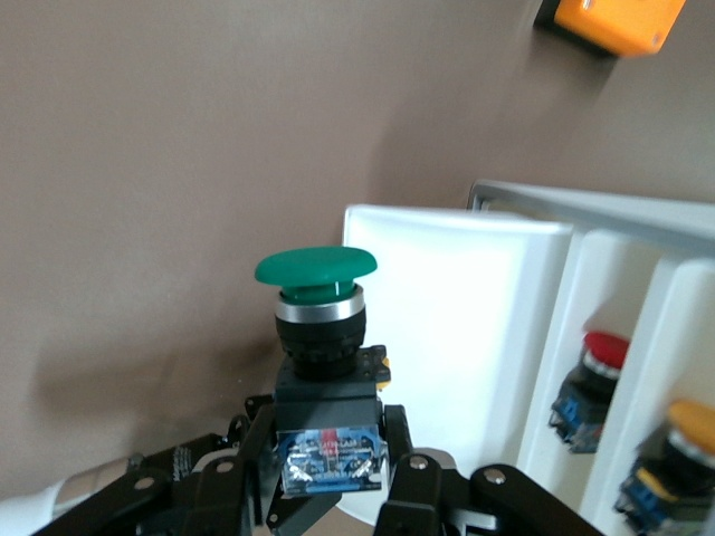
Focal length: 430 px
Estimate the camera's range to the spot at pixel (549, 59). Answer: 0.376 m
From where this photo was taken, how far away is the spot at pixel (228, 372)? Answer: 0.427 m
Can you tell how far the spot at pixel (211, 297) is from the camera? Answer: 0.399 m
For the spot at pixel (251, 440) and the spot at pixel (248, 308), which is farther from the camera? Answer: The spot at pixel (248, 308)
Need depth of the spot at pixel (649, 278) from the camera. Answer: 0.259 m
